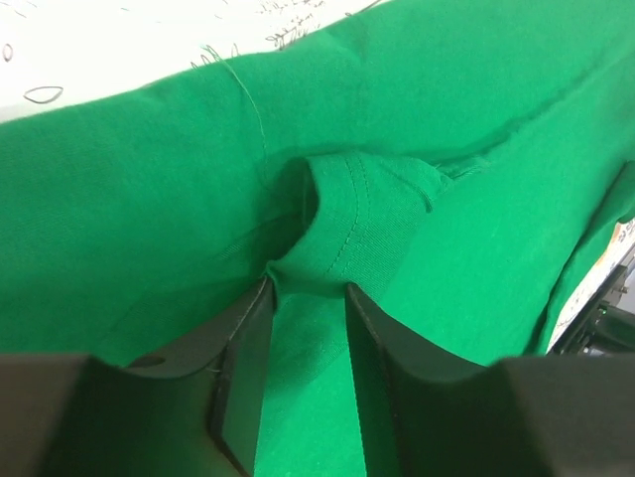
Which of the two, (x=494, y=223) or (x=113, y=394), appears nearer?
(x=113, y=394)

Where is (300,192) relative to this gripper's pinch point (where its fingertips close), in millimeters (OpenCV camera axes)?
(-2, -37, 1)

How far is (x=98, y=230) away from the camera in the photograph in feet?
0.360

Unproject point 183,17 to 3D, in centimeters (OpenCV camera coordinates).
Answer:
(-3.9, -6.8, 11.7)

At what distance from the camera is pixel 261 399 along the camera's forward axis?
127mm

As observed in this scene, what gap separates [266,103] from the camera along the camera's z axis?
0.128 metres

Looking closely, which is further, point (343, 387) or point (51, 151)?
point (343, 387)

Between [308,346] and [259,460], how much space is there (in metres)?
0.065

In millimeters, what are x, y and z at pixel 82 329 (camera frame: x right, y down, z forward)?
(-68, 26, 115)

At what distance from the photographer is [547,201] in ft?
1.044

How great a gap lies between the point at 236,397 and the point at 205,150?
74 millimetres

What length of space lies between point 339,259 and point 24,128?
106 millimetres

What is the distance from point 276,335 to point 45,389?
13.9cm

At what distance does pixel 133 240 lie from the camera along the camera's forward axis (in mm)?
117

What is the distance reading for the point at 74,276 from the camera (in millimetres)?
109

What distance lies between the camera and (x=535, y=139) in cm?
27.3

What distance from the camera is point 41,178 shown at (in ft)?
0.321

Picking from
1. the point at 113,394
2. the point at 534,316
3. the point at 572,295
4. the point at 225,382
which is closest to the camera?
the point at 113,394

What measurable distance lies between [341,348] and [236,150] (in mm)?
115

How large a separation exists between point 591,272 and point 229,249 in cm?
49.9

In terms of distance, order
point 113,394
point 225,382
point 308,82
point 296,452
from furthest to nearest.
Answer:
1. point 296,452
2. point 308,82
3. point 225,382
4. point 113,394

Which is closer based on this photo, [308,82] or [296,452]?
[308,82]

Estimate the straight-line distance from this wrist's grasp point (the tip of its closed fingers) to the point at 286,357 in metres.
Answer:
0.042

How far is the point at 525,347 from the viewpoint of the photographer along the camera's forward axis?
0.390 meters

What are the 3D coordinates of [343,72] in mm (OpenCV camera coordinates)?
(13, -63, 145)

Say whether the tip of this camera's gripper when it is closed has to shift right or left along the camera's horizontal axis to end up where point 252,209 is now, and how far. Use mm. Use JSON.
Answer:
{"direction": "left", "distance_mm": 19}

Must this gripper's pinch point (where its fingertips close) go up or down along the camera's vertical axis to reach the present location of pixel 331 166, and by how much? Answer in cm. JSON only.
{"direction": "up", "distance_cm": 4.6}
